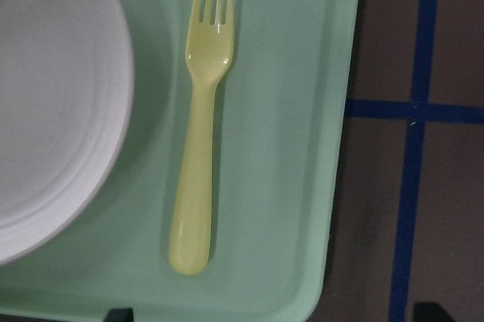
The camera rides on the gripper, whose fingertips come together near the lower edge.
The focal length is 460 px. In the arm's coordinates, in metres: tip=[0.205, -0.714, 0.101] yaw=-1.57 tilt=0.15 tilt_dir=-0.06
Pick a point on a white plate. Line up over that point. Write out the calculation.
White plate: at (28, 75)
Spot straight below the gripper: (258, 262)
Offset right in the image: about -0.121 m
Offset up in the image: about 0.104 m
Image right, in the arm's axes = (cos(yaw), sin(yaw)) = (cos(-1.57), sin(-1.57)) = (0.001, -1.000)
Image up, in the arm's axes = (-sin(yaw), cos(yaw)) = (1.000, 0.001)
Move = offset right * image right + offset up * image up = -0.121 * (0.001, -1.000) + 0.104 * (1.000, 0.001) = (0.104, 0.121) m
Target = tip + move = (0.205, -0.714) + (0.104, 0.121) = (0.309, -0.593) m
Distance to move = sqrt(0.104^2 + 0.121^2) = 0.160 m
Lined up already (within 0.02 m)? 0.160 >= 0.02, so no
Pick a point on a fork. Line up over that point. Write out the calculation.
Fork: at (211, 31)
Spot straight below the gripper: (258, 262)
Offset right in the image: about -0.023 m
Offset up in the image: about 0.126 m
Image right, in the arm's axes = (cos(yaw), sin(yaw)) = (cos(-1.57), sin(-1.57)) = (0.001, -1.000)
Image up, in the arm's axes = (-sin(yaw), cos(yaw)) = (1.000, 0.001)
Move = offset right * image right + offset up * image up = -0.023 * (0.001, -1.000) + 0.126 * (1.000, 0.001) = (0.126, 0.023) m
Target = tip + move = (0.205, -0.714) + (0.126, 0.023) = (0.331, -0.691) m
Distance to move = sqrt(0.126^2 + 0.023^2) = 0.128 m
Lined up already (within 0.02 m)? 0.128 >= 0.02, so no
